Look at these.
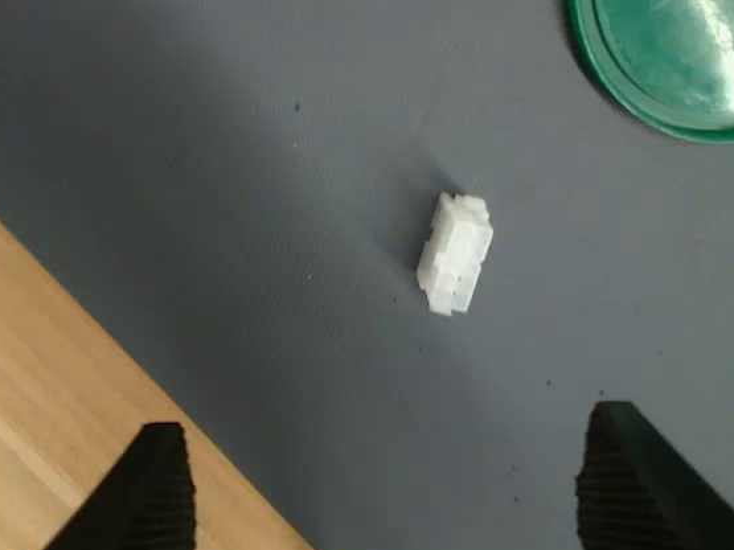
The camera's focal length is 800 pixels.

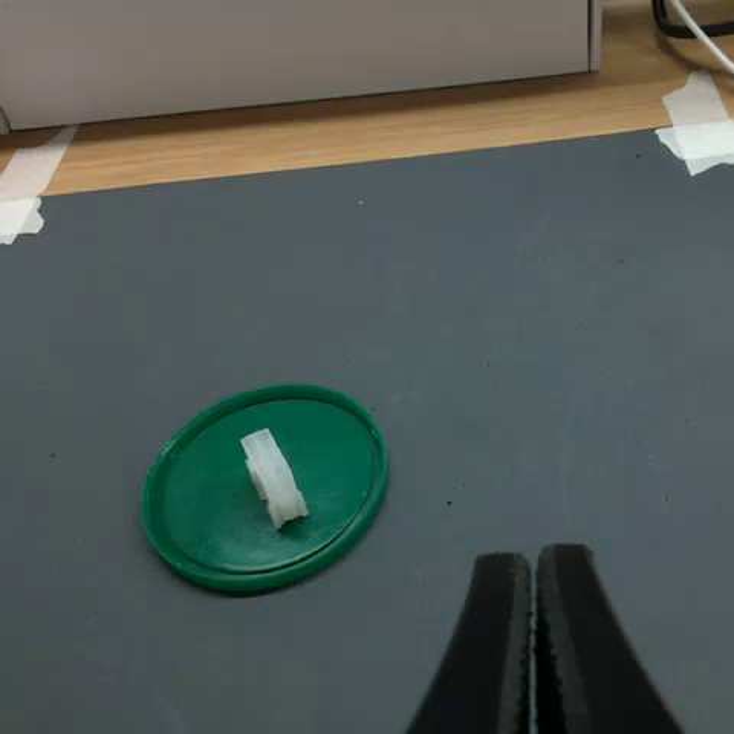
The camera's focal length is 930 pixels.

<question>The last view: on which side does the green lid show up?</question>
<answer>Left</answer>
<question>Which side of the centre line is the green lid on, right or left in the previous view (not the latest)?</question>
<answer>Right</answer>
